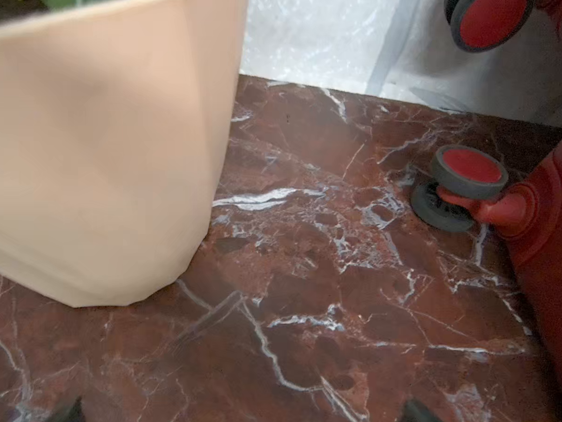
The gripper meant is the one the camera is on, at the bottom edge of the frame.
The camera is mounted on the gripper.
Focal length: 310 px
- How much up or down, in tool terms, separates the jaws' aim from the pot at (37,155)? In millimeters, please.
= up 67
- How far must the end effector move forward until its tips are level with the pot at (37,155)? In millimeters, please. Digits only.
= 30
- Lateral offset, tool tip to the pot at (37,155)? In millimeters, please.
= left 59
